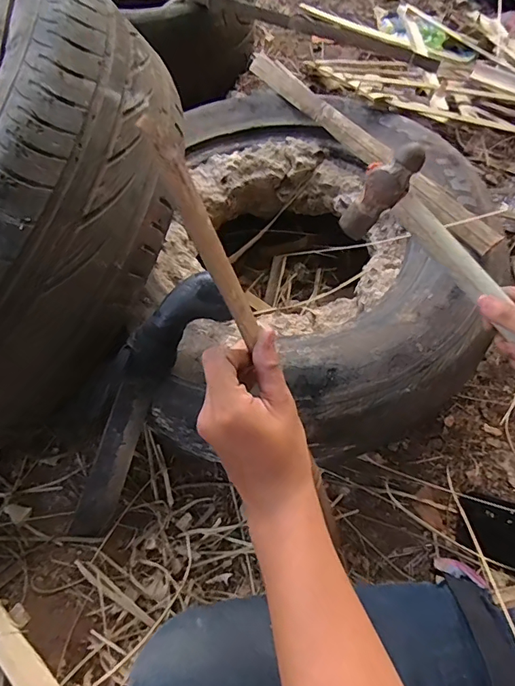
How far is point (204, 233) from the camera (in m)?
0.269
